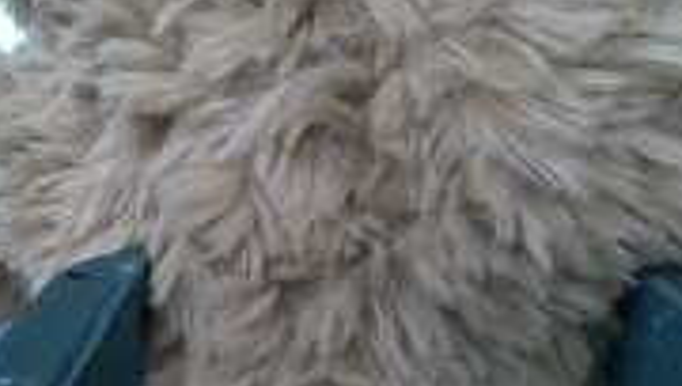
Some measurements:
Question: In this picture, how far from the camera is the spot at pixel (x=289, y=228)? Measure in cm. No need to be exact. Say it as you would aloud.
Answer: Nine centimetres.

Question: In this picture, how far from the camera is the spot at pixel (x=509, y=240)? Measure in cm. No need to be exact. Say it as you would aloud.
Answer: Nine centimetres.

Question: In this picture, how far from the camera is the spot at pixel (x=388, y=247)? Measure in cm. No need to be exact. Say it as you would aloud.
Answer: Nine centimetres.

Question: In this picture, how far from the camera is the spot at pixel (x=543, y=28)? Measure in cm. No need to be exact. Say it as you would aloud.
Answer: Nine centimetres.

Question: In this picture, how far from the camera is the spot at pixel (x=225, y=278)? Measure in cm. No need to be exact. Say it as you would aloud.
Answer: Nine centimetres.

Question: In this picture, how far from the camera is the spot at pixel (x=92, y=308)? Measure in cm. No need to be exact. Say it as you would aloud.
Answer: Eight centimetres.

